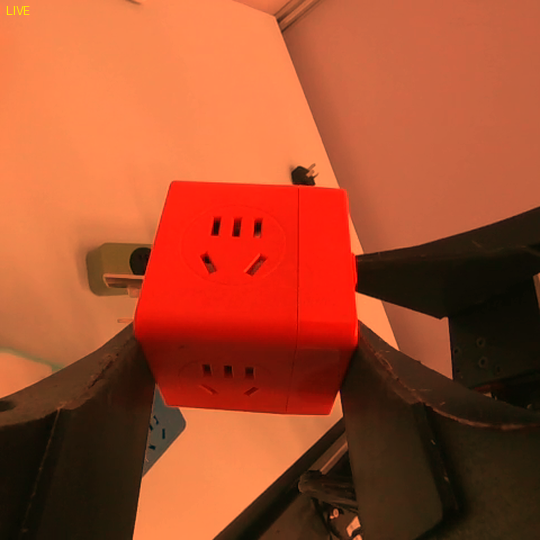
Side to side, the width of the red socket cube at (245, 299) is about 5.6 centimetres.
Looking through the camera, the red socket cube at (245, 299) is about 11.4 centimetres away.
